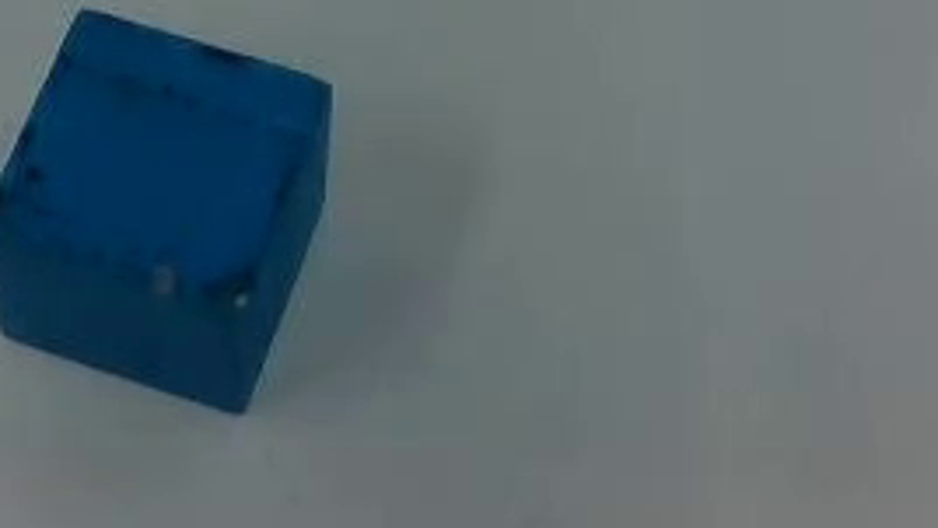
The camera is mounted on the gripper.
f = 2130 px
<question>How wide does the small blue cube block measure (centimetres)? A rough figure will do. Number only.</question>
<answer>6</answer>
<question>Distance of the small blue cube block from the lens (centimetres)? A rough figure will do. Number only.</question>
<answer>37</answer>
